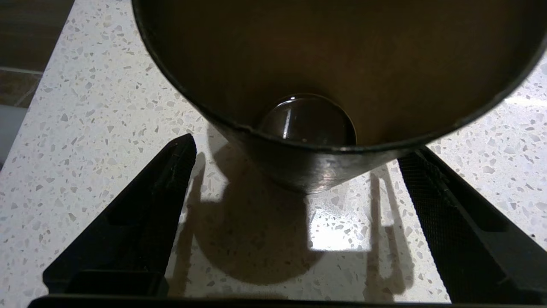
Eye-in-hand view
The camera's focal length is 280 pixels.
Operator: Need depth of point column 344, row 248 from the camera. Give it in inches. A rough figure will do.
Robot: 6
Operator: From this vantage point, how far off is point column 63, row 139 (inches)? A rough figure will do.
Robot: 7
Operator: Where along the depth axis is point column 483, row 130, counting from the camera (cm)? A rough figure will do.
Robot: 16
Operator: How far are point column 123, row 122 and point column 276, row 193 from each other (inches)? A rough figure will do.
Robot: 4
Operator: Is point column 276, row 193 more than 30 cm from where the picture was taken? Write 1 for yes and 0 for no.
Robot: 0
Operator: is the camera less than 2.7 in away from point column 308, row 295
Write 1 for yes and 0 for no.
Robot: 0
